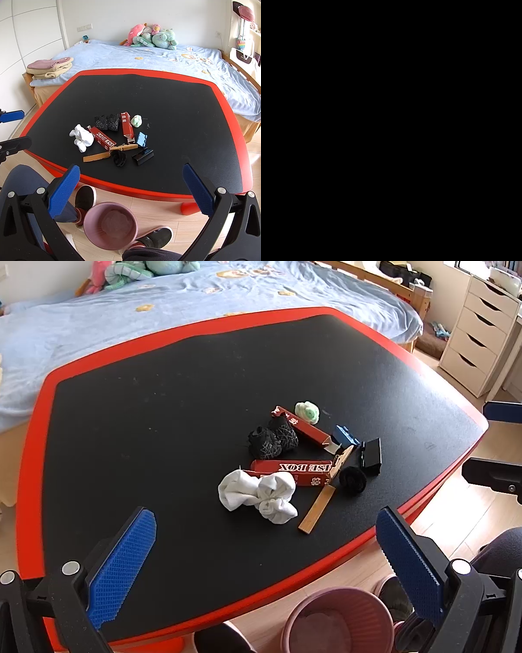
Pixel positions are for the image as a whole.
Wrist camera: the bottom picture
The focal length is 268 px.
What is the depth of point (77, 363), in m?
0.43
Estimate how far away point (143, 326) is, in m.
0.68
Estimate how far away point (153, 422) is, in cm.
32.7
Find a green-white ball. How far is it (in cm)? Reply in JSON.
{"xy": [307, 412], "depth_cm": 32.7}
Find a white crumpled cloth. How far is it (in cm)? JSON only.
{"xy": [259, 494], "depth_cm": 23.1}
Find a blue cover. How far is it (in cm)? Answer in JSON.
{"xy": [176, 308], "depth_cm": 77.1}
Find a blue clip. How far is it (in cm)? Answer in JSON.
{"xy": [345, 436], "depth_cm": 30.8}
